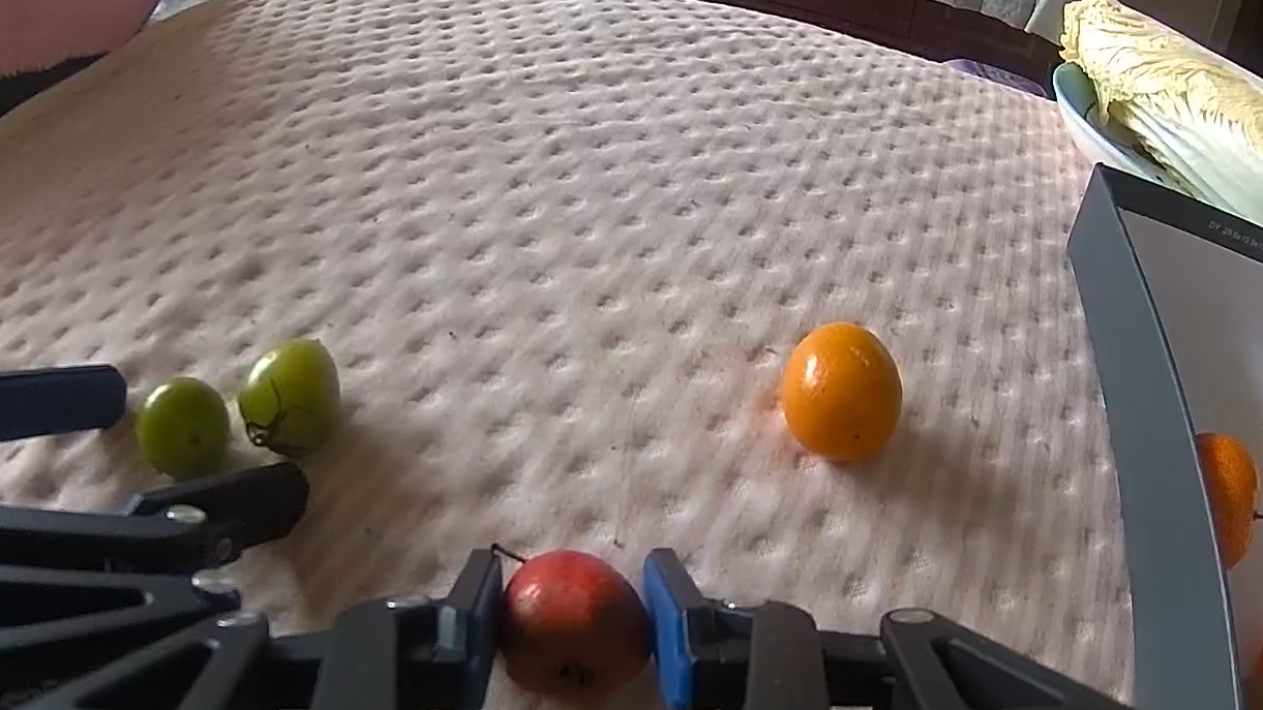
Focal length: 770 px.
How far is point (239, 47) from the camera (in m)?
0.421
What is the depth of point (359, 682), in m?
0.076
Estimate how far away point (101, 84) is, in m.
0.396
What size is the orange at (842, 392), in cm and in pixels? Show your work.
Real size ≈ 3.6 cm
Endpoints: (820, 457), (864, 328)
Apparent size = √((864 - 820)² + (457 - 328)²) = 136 px
